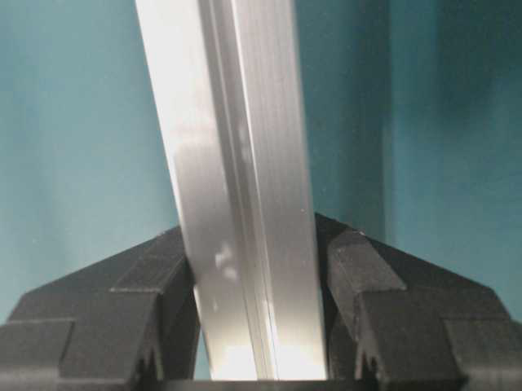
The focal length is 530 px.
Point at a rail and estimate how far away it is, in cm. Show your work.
Pixel: (237, 196)
Edges: (175, 195), (309, 182)
Span in the image = sqrt((309 - 175)^2 + (195 - 182)^2) = 135 px
Physical span: about 2.9 cm
Depth = focal length * physical span / span in the image = 530 * 2.9 / 135 = 11.4 cm
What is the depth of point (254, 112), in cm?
10.9
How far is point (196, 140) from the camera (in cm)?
11.0
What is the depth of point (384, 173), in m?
0.196
